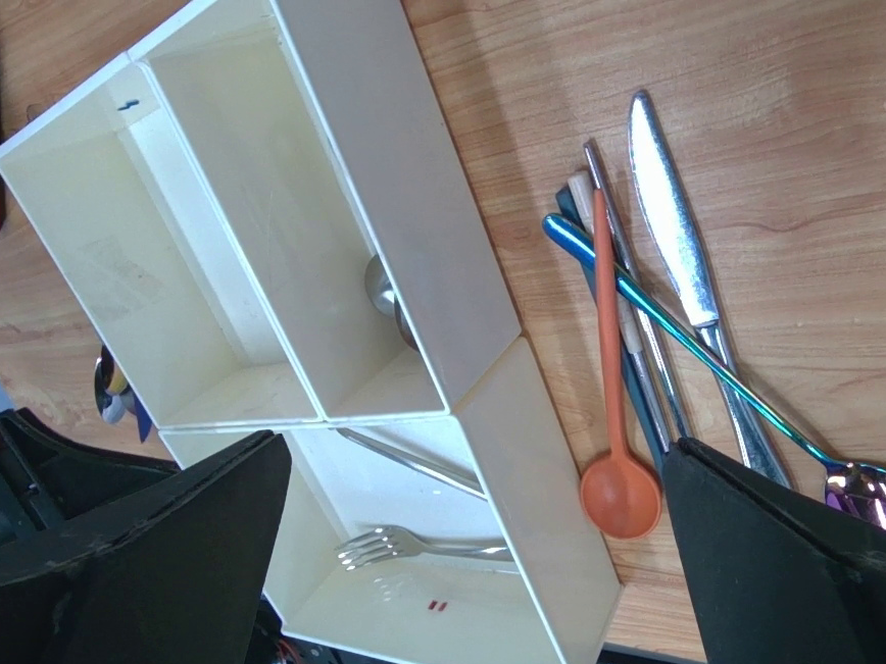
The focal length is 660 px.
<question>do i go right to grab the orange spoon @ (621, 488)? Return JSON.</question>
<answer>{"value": true}</answer>
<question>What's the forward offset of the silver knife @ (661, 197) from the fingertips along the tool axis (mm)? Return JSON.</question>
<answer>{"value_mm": 125}</answer>
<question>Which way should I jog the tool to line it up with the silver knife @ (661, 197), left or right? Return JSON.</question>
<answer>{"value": "right"}</answer>
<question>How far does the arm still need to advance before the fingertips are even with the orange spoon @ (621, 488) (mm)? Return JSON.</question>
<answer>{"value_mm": 77}</answer>
